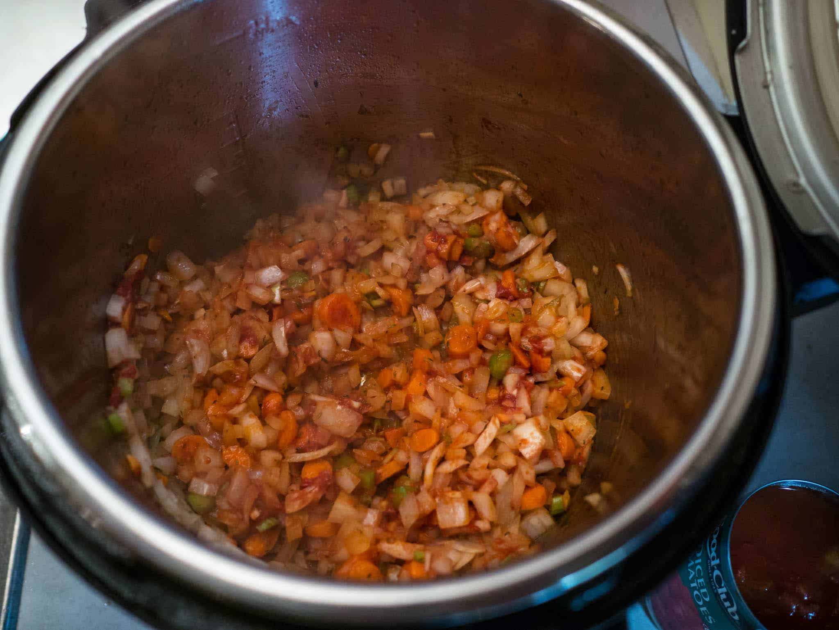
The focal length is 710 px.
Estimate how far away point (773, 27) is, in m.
0.252
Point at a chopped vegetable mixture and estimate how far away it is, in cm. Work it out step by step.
Location: (364, 384)
Endpoints: (112, 401), (603, 363)
Span in pixels = sqrt((603 - 112)^2 + (401 - 363)^2) = 492 px
True span: about 20.0 cm
Distance = focal length * true span / span in pixels = 710 * 20.0 / 492 = 28.9 cm
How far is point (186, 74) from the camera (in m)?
0.265
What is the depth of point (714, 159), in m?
0.216
